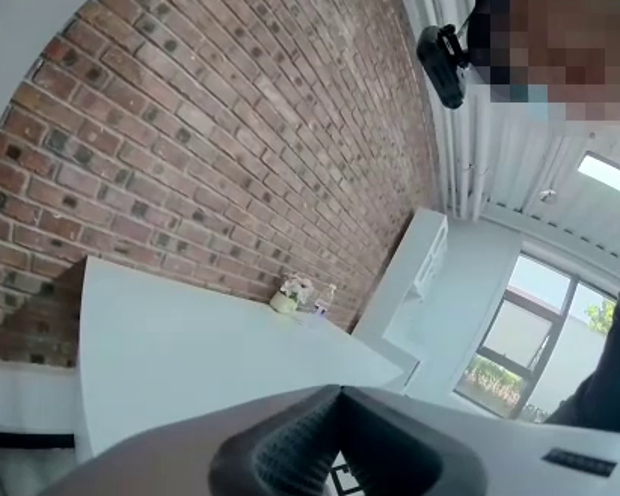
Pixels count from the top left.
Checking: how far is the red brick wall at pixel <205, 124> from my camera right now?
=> I'd say 60.5 centimetres.
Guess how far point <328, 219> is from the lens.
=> Somewhere near 113.5 centimetres.
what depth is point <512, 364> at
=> About 198.4 centimetres.
